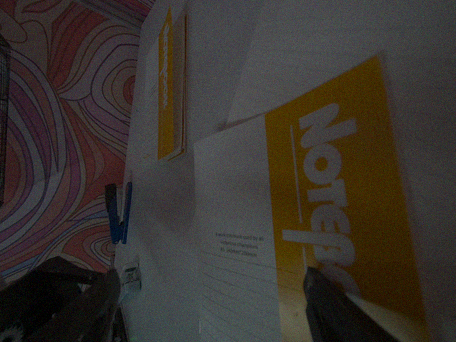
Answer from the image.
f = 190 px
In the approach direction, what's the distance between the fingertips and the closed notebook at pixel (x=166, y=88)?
around 24.7 centimeters
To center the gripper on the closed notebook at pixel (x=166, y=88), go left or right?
left
